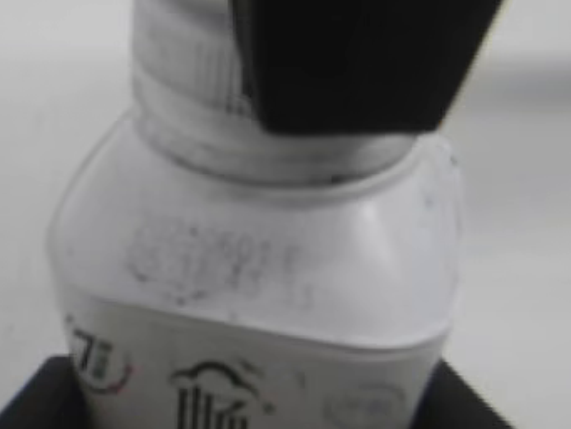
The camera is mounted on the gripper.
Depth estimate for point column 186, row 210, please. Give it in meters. 0.088 meters
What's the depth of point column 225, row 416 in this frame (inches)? 3.6 inches
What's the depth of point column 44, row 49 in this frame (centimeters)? 35.9 centimeters
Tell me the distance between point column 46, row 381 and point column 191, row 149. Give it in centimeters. 4.0 centimeters
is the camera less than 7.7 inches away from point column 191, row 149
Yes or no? Yes
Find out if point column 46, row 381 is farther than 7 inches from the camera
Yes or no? No
